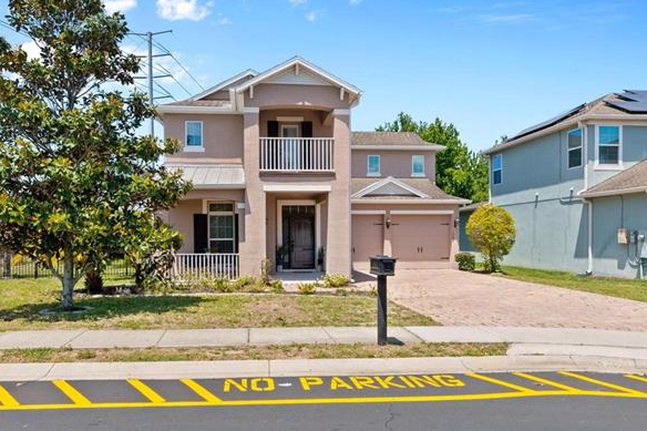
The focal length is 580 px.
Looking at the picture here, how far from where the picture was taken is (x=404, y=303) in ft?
49.2

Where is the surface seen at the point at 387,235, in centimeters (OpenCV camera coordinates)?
(294, 95, 2721)

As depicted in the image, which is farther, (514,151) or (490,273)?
(514,151)

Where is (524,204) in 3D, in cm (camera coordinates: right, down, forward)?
(990, -51, 2929)

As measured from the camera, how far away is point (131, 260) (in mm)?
12991

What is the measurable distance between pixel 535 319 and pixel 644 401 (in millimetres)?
5294

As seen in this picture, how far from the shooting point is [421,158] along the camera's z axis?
31.0 m

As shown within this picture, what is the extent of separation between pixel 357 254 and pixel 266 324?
16.5 m

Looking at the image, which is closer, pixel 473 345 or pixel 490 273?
pixel 473 345

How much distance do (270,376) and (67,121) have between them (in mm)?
7746

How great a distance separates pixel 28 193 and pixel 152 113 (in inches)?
133

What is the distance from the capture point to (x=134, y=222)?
40.8 feet

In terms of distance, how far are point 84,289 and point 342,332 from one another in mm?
10159

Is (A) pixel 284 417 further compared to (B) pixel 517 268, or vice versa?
(B) pixel 517 268

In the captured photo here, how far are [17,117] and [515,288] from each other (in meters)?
14.8

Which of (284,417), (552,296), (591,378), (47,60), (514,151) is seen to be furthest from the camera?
(514,151)

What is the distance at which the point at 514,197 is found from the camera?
99.1 feet

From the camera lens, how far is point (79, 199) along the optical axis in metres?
12.2

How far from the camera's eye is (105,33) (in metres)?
13.0

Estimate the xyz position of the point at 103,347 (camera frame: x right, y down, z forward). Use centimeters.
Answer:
(-345, 207, 884)

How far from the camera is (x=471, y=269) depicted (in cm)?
2646

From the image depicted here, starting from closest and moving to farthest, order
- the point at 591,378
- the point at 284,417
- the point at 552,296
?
the point at 284,417, the point at 591,378, the point at 552,296

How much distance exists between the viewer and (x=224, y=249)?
21241 mm
